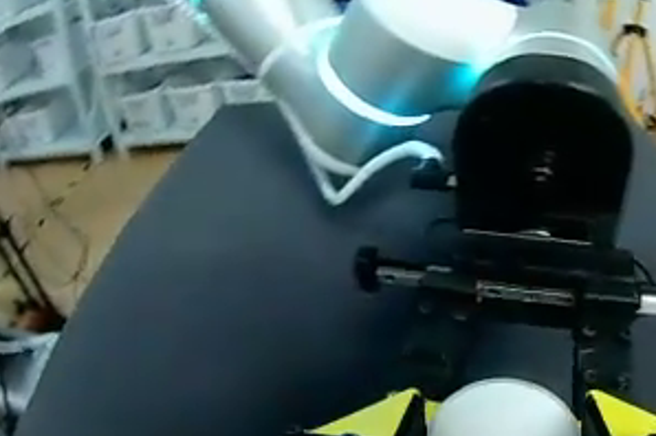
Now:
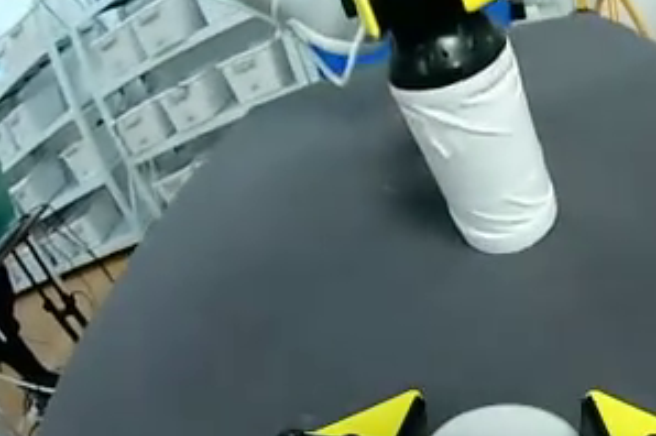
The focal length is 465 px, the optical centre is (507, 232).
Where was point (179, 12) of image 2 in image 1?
out of view
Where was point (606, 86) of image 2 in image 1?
hidden
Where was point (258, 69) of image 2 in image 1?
hidden
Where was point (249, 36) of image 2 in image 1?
out of view
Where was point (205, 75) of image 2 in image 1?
hidden
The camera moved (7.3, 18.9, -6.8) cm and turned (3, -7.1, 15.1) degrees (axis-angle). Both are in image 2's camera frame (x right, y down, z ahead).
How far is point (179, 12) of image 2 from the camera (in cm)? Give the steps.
Same point in image 1: out of view, so can't triangulate
Depth ≈ 142.3 cm
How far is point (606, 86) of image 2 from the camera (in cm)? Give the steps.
Same point in image 1: hidden, so can't triangulate
Depth ≈ 46.9 cm
